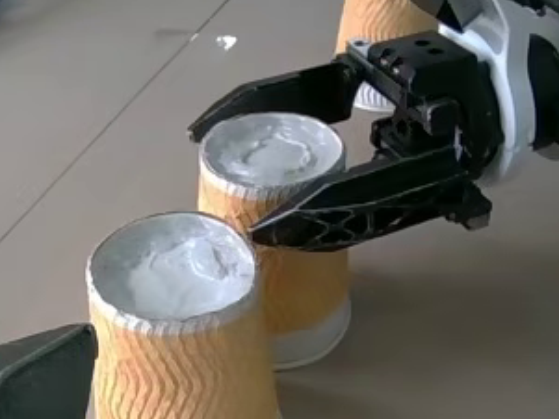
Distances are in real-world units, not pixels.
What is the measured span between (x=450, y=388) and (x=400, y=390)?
0.020 metres

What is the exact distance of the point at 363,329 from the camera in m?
0.313

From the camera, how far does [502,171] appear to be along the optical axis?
0.266 metres

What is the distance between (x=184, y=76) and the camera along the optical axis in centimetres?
49.5

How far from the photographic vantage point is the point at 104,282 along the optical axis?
0.215m

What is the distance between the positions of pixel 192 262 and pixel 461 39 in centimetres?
13.3

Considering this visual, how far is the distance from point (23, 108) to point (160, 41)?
118 millimetres

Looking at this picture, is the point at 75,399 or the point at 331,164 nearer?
the point at 75,399

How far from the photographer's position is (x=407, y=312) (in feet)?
1.056

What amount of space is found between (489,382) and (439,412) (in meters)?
0.027

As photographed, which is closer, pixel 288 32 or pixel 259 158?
pixel 259 158

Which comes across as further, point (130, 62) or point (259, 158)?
point (130, 62)

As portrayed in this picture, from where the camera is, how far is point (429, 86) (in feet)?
0.837

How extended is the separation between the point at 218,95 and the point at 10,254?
17.9 cm

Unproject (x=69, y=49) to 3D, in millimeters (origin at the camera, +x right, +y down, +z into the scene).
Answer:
(-145, -110, 526)

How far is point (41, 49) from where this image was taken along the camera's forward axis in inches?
20.80

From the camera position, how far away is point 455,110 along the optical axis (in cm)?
25.5

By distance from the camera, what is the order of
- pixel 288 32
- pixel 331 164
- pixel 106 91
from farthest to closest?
1. pixel 288 32
2. pixel 106 91
3. pixel 331 164

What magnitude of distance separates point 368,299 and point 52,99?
257 mm

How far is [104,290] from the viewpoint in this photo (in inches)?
8.36

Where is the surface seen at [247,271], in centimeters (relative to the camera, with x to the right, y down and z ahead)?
(-0.9, 1.9, 21.7)

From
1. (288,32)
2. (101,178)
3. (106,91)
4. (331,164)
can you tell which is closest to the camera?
(331,164)

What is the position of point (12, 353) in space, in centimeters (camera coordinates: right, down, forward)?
(-3.0, 1.6, 8.2)
